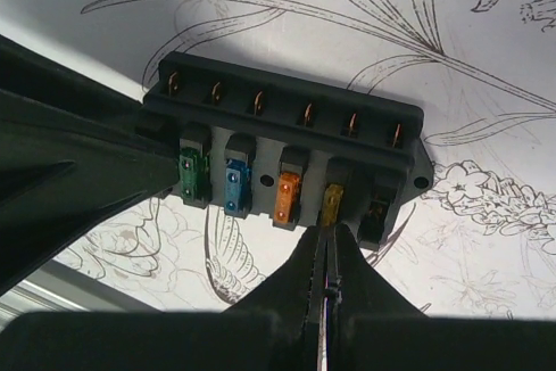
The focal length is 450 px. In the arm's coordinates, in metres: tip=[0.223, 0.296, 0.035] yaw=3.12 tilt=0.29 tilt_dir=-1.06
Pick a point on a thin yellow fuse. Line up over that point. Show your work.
Thin yellow fuse: pixel (334, 191)
Where the gripper would land: (332, 171)
Offset right in the picture ≈ 0.006 m
Offset up in the picture ≈ 0.016 m (measured parallel to the ground, though from here the point appears below the landing spot)
Picture right, in the arm's axes = (cos(yaw), sin(yaw)) = (cos(3.12), sin(3.12)) = (-1.000, 0.022)
Picture up, in the arm's axes = (-sin(yaw), cos(yaw)) = (-0.022, -1.000)
Move = offset right × picture right + offset up × picture up = 0.006 × (-1.000, 0.022) + 0.016 × (-0.022, -1.000) = (-0.006, -0.016) m
New position = tip + move = (0.223, 0.296) + (-0.006, -0.016) = (0.217, 0.280) m
Distance to move = √((-0.006)² + (-0.016)²) = 0.017 m
Lined up before the move (within 0.02 m)? 0.017 < 0.02, so yes
